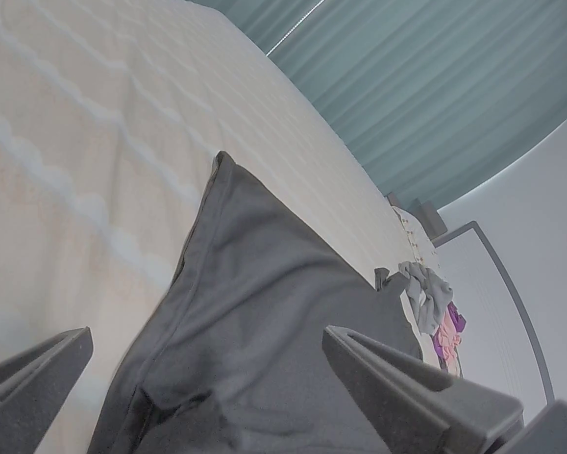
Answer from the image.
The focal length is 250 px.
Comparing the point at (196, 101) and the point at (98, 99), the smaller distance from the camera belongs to the point at (98, 99).
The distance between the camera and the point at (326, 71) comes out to 140.2 centimeters.
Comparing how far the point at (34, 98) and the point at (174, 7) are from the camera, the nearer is the point at (34, 98).
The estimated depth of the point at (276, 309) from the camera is 21.0 centimeters.
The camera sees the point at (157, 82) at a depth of 23.7 centimeters.
